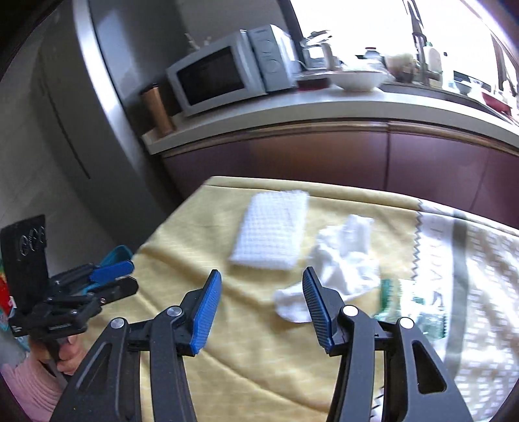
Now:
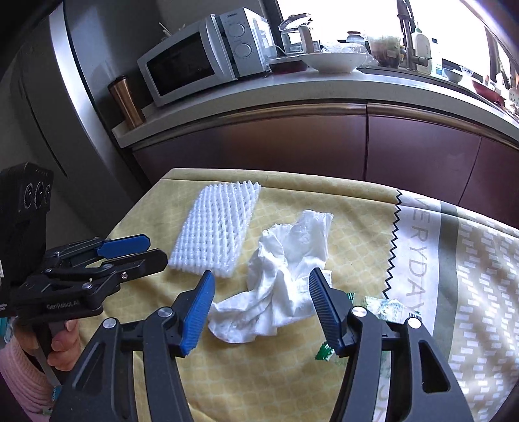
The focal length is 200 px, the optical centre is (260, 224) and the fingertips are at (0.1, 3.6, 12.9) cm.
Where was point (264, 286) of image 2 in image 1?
[326, 273]
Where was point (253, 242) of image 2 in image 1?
[307, 241]
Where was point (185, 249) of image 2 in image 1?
[247, 247]
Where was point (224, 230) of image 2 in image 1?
[283, 230]
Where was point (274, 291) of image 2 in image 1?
[333, 277]
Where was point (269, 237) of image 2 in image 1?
[326, 235]
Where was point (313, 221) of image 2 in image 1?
[358, 224]
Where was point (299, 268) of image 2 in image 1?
[349, 260]
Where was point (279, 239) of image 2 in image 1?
[333, 237]
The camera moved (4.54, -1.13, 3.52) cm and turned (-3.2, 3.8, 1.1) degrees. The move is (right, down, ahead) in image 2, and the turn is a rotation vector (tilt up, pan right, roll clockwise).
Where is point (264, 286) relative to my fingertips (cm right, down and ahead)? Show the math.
Match in image 1: (326, 273)
Lens distortion: too large to triangulate
Estimated depth ≈ 13.6 cm
Right of the camera = (x - centre x) × depth / focal length = (264 - 260) × 13.6 / 200 = 0.3 cm
Down from the camera = (y - centre y) × depth / focal length = (286 - 224) × 13.6 / 200 = 4.2 cm
Offset = (right, down, depth) - fingertips = (0.3, 4.2, 13.6) - (0.1, 3.6, 12.9) = (0.2, 0.6, 0.7) cm
Between the fingers? yes
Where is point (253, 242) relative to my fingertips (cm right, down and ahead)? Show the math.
Match in image 1: (307, 241)
Lens distortion: small
Without the rotation = (307, 241) rotated by (3.2, -3.8, -1.1) degrees = (293, 229)
Parallax in x = 293 - 253 = 40 px
Pixels from centre = 293 - 260 = 33 px
Depth = (focal length × move right - pixels from centre × move ahead) / parallax = (200 × 4.54 - 33 × 3.52) / 40 = (908 - 116.16) / 40 = 791.84 / 40 = 19.8 cm
Right of the camera = (x - centre x) × depth / focal length = (253 - 260) × 19.8 / 200 = -0.7 cm
Down from the camera = (y - centre y) × depth / focal length = (242 - 224) × 19.8 / 200 = 1.8 cm
Offset = (right, down, depth) - fingertips = (-0.7, 1.8, 19.8) - (0.1, 3.6, 12.9) = (-0.8, -1.8, 6.9) cm
Between the fingers? no
